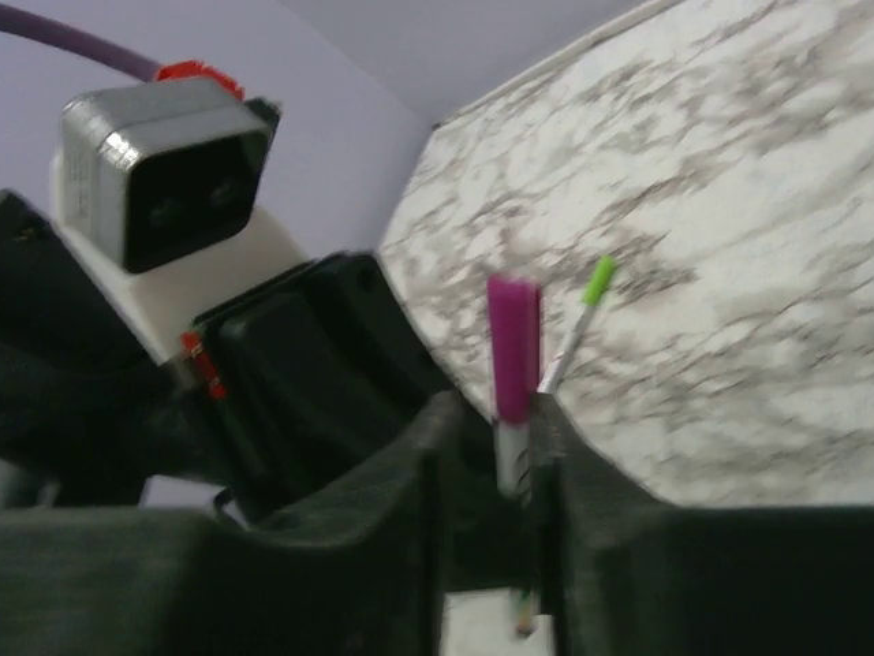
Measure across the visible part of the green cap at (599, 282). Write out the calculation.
True size ≈ 4.2 cm
Edge pixels: (589, 306), (610, 257)
Size in the image = sqrt((610 - 589)^2 + (306 - 257)^2) = 53 px
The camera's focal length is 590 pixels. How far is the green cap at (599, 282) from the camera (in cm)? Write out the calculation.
Depth = focal length * true size / size in the image = 590 * 4.2 / 53 = 46.8 cm
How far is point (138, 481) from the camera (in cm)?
24.4
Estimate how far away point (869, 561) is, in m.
0.03
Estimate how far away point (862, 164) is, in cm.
35.1
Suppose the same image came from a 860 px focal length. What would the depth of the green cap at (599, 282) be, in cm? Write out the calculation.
Depth = focal length * true size / size in the image = 860 * 4.2 / 53 = 68.2 cm
